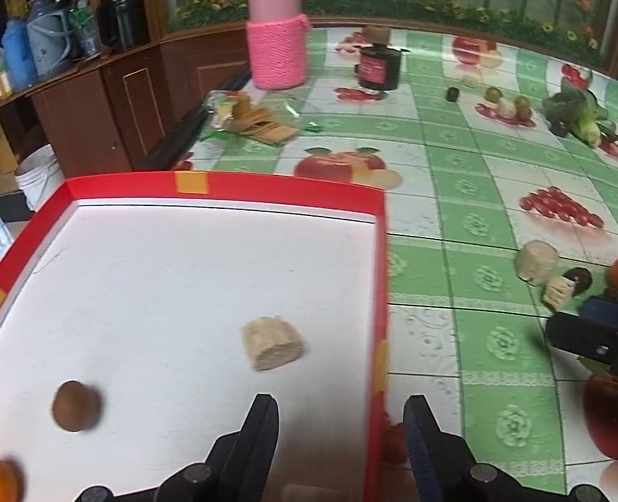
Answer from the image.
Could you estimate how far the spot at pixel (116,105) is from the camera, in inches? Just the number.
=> 47.5
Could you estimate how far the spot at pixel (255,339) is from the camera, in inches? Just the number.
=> 6.2
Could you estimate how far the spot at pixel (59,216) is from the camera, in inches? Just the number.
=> 9.9
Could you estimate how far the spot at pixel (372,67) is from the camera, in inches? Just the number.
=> 17.2
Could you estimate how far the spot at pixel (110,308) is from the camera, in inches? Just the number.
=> 7.7
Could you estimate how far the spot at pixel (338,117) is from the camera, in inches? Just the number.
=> 15.2
